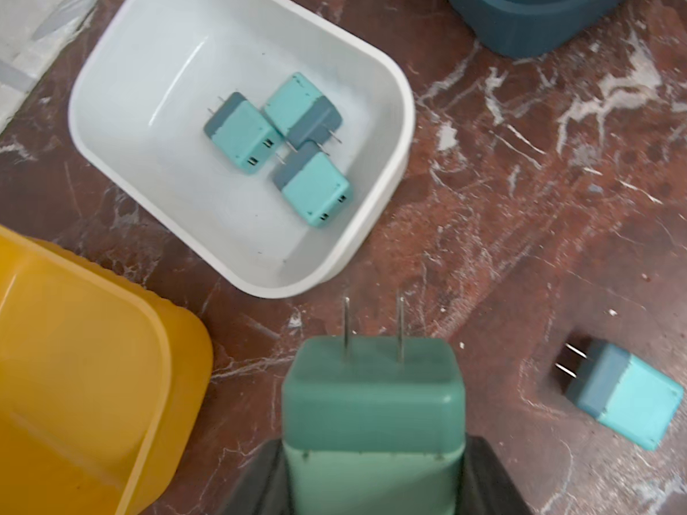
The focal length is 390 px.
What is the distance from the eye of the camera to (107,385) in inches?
13.27

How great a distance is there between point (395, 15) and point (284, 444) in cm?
31.5

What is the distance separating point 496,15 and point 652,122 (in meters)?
0.128

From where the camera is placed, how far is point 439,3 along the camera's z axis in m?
0.294

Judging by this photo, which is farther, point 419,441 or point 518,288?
point 518,288

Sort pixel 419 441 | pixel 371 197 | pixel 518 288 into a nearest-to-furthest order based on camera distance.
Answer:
pixel 419 441 → pixel 371 197 → pixel 518 288

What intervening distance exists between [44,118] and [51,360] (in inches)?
8.65

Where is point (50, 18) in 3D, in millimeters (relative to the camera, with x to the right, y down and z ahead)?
(-299, -232, 413)

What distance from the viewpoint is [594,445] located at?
232mm

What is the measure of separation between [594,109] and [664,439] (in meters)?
0.203

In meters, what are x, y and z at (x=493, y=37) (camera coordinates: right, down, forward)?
(0.103, -0.141, 0.250)

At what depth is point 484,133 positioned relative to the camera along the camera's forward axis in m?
0.273

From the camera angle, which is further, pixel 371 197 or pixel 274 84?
pixel 274 84

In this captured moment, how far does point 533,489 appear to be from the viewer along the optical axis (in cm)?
24.0

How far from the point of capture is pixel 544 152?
0.849ft

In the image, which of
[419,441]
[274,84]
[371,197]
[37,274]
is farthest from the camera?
[37,274]

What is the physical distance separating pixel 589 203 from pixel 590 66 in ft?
0.309

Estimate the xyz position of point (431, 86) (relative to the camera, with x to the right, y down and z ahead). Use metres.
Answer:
(0.069, -0.124, 0.288)

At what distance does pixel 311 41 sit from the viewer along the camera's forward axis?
27.4cm

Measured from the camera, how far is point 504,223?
0.859 ft

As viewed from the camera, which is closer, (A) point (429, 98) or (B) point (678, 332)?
(B) point (678, 332)

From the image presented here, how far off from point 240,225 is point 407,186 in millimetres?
137

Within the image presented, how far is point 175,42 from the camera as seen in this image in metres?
0.333
